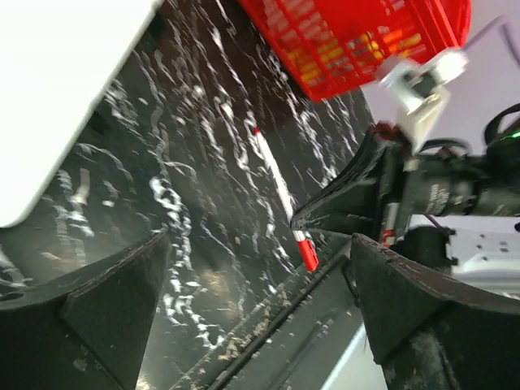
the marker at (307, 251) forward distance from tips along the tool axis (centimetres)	9
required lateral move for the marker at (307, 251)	right
